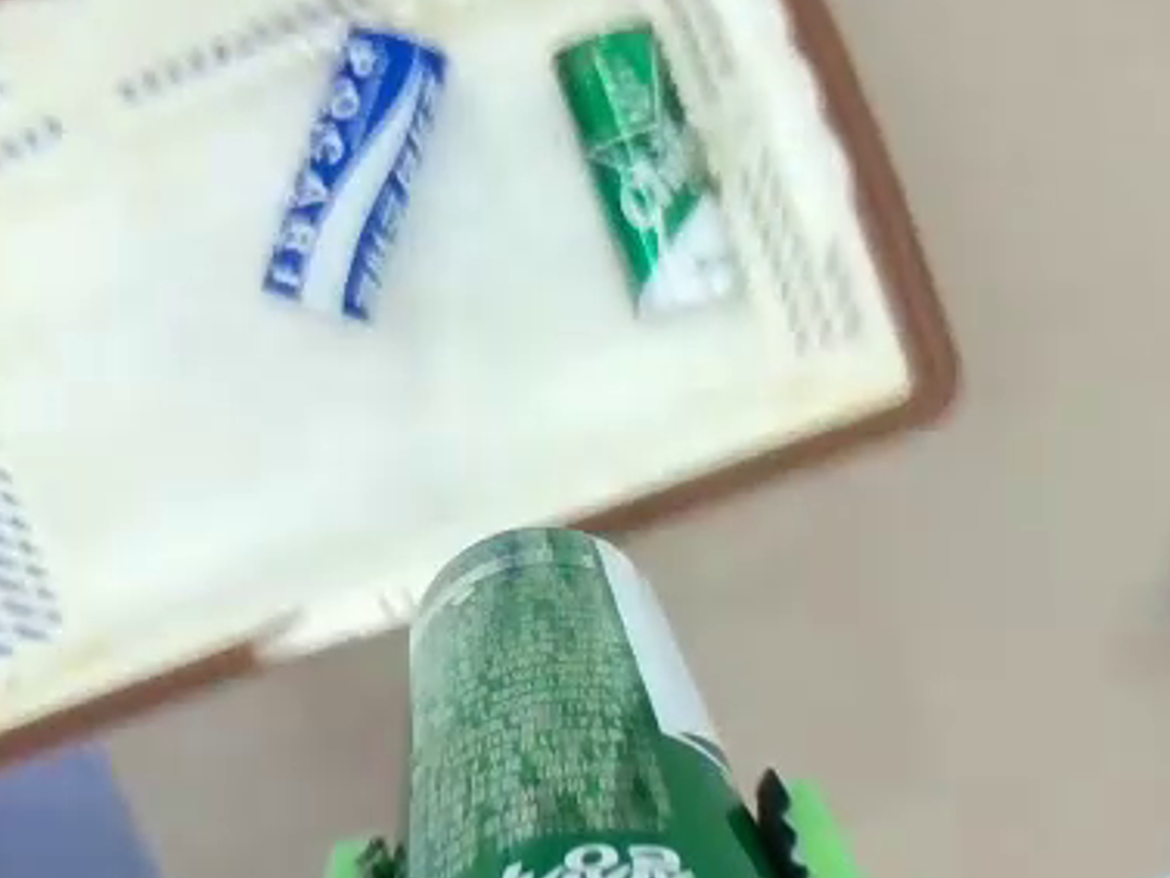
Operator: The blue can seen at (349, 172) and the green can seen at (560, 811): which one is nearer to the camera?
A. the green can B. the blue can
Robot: A. the green can
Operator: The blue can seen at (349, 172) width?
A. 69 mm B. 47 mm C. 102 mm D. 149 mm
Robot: B. 47 mm
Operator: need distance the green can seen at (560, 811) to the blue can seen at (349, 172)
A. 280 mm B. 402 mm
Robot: B. 402 mm
